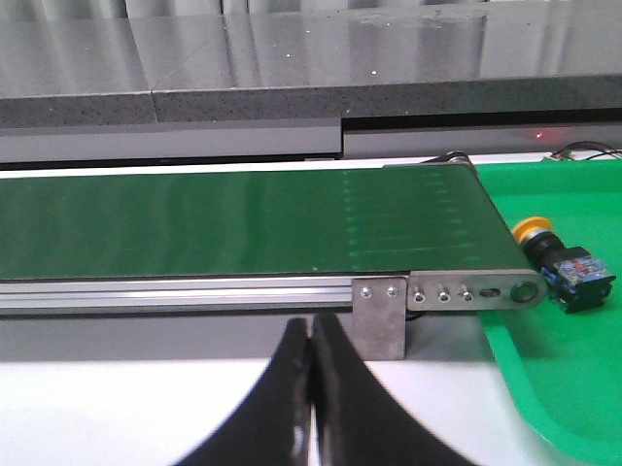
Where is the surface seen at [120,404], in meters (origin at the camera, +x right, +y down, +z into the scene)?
(-0.118, 0.115, 0.303)

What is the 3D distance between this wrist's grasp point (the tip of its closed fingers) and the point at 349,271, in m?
0.18

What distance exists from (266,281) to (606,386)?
215mm

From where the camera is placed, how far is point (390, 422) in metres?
0.07

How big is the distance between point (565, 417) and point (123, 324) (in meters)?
0.30

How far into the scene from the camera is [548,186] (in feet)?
1.61

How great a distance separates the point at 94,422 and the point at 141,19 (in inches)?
38.35

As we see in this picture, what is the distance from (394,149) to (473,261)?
33.1 cm

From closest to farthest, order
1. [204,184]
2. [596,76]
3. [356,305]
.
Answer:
[356,305] < [204,184] < [596,76]

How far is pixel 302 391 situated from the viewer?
0.265 ft

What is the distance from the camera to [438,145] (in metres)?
0.60

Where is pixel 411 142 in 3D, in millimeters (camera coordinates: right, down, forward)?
(129, -99, 597)

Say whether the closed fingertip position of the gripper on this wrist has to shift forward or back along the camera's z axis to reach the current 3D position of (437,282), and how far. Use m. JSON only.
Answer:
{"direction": "forward", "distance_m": 0.170}

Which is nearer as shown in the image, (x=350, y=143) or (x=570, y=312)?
(x=570, y=312)

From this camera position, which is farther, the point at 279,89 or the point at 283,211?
the point at 279,89

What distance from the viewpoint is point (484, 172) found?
0.49 metres

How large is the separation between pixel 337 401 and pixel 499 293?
0.786ft

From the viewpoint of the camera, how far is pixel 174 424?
0.29 m

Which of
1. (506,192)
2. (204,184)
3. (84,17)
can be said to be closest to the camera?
(204,184)

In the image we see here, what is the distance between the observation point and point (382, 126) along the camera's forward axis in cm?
59.7

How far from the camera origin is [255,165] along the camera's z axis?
1.977 ft

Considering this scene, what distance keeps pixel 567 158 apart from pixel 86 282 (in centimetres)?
52.0

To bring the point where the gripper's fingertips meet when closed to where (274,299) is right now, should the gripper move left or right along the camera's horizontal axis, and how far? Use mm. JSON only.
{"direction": "left", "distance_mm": 24}

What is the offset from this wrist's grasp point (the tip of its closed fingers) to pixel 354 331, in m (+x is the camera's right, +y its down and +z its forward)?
(0.027, 0.040, 0.196)

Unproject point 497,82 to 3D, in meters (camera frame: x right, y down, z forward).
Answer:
(0.210, -0.155, 0.534)

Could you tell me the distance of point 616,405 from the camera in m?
0.28

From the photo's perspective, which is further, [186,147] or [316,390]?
[186,147]
